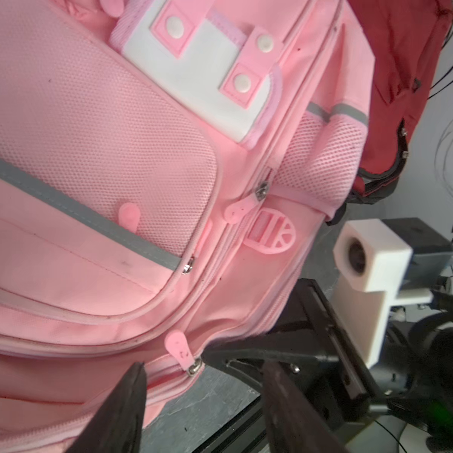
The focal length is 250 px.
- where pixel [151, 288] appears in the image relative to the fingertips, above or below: above
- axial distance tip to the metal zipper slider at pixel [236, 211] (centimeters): 10
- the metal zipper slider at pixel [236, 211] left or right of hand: right
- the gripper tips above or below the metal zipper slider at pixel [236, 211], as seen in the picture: below
